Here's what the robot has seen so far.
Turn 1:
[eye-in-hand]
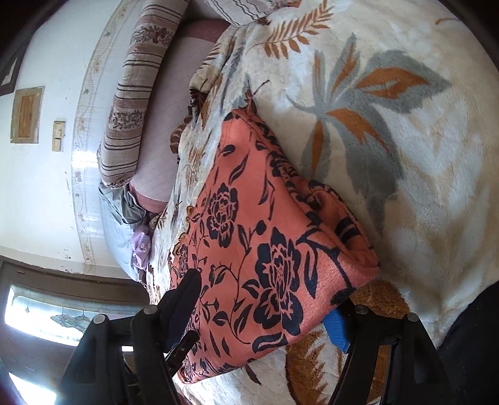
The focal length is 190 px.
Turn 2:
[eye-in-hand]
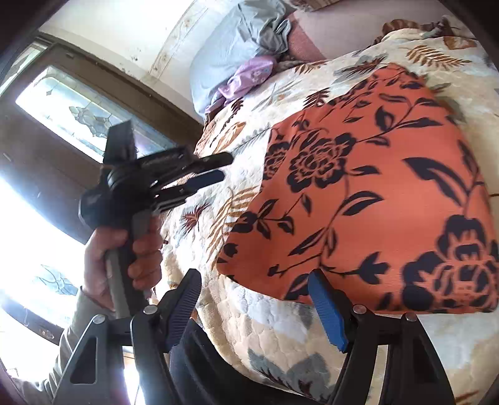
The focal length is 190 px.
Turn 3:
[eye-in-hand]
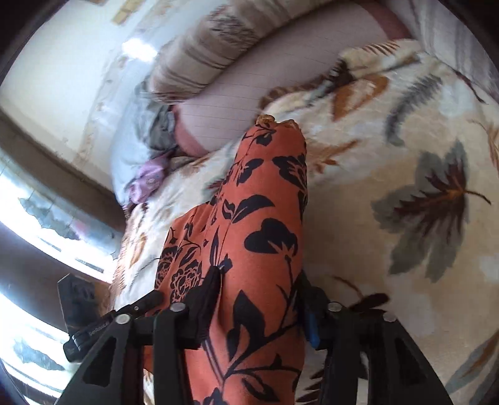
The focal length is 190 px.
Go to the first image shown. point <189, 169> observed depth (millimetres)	460
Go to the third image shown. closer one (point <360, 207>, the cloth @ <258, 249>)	cloth @ <258, 249>
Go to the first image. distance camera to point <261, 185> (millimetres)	147
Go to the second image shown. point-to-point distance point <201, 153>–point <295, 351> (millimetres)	668
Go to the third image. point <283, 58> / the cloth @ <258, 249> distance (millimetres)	456
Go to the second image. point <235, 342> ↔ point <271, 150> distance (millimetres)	244
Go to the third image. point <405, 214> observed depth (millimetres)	154
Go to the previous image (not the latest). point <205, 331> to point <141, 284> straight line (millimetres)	140
